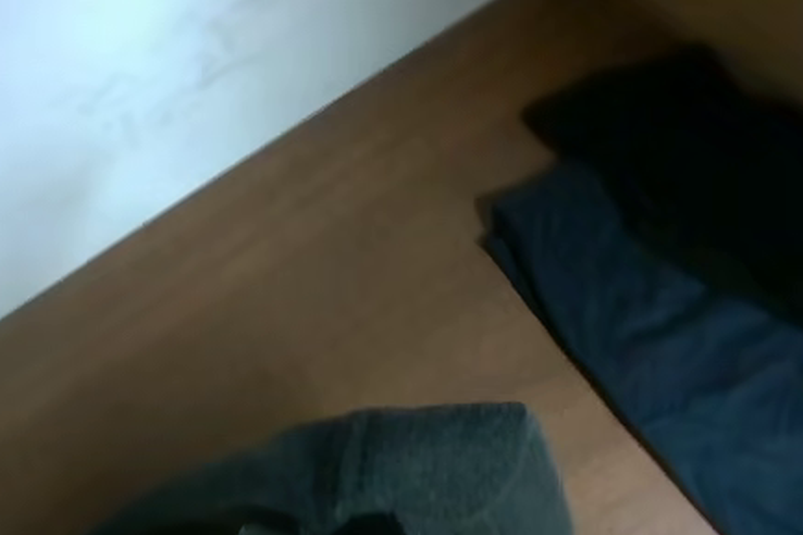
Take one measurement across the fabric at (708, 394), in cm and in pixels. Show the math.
Actual span ~ 15.5 cm
Endpoints: (649, 446), (788, 324)
Apparent span = sqrt((788 - 649)**2 + (446 - 324)**2) = 185 px
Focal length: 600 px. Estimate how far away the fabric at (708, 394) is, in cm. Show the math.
Depth = focal length * actual span / apparent span = 600 * 15.5 / 185 = 50.3 cm
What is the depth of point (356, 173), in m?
0.691
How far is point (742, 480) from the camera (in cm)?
45.9
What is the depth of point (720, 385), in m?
0.488
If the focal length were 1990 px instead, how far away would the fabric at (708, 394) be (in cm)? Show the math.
Depth = focal length * actual span / apparent span = 1990 * 15.5 / 185 = 166.7 cm
